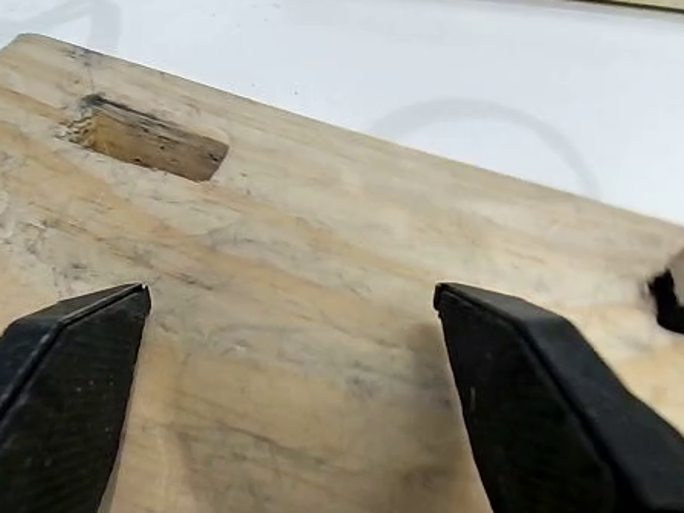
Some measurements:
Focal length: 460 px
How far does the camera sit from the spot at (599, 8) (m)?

I'd estimate 0.222 m.

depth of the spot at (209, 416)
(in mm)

The spot at (209, 416) sits about 90 mm away.

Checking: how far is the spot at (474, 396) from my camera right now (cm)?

It's 8.4 cm away.

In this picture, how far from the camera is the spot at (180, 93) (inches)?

Looks like 5.3 in.

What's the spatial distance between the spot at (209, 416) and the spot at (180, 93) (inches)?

It comes to 3.7 in.

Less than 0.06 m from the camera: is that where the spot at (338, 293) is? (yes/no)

no

